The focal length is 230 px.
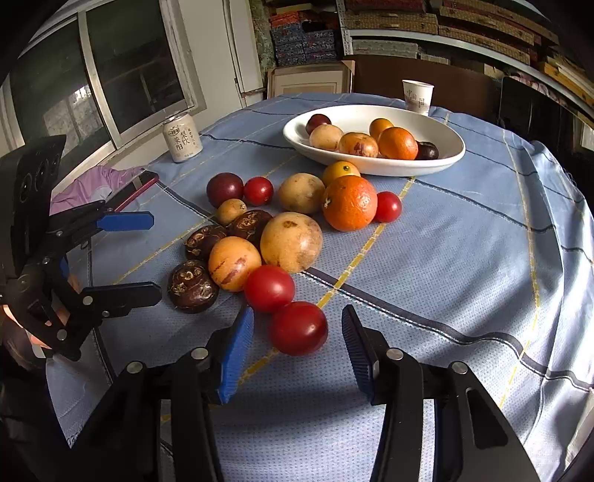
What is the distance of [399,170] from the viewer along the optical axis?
0.200 metres

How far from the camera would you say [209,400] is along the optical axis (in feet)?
0.207

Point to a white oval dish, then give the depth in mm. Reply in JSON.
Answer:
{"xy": [371, 171], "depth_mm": 211}

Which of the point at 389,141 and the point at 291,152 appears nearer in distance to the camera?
the point at 389,141

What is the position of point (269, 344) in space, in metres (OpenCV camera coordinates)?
(-0.018, 0.056, 0.132)

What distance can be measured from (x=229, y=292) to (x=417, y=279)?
0.138 metres

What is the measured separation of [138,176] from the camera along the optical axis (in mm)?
371

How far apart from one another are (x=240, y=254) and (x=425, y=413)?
0.148m

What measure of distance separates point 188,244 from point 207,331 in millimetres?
80

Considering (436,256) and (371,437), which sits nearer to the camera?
(371,437)

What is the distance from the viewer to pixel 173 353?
126 mm

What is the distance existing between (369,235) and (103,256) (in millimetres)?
323

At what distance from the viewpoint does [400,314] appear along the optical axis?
5.32 inches

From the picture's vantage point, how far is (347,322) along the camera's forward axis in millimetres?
110

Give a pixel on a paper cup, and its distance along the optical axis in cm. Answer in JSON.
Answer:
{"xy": [418, 95], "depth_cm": 35.3}

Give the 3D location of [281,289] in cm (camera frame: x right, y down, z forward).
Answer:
(-1.0, 2.1, 13.3)

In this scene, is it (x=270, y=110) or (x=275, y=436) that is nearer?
(x=275, y=436)

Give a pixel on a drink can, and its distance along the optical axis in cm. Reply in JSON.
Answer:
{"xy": [182, 139], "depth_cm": 34.3}

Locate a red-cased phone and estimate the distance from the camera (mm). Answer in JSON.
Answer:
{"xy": [137, 193], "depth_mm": 324}

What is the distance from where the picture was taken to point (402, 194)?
215 mm

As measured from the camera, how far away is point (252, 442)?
0.085m
